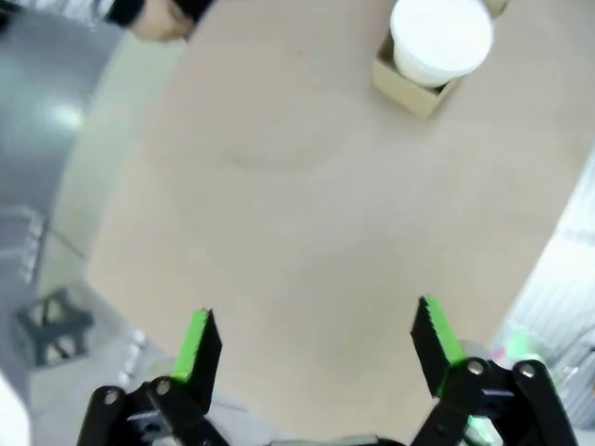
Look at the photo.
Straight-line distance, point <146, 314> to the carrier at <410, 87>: 20.1 inches.
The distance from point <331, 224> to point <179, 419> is 14.8 inches.
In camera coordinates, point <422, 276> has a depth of 16.5 inches.
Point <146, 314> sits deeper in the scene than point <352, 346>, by 2.8 inches.
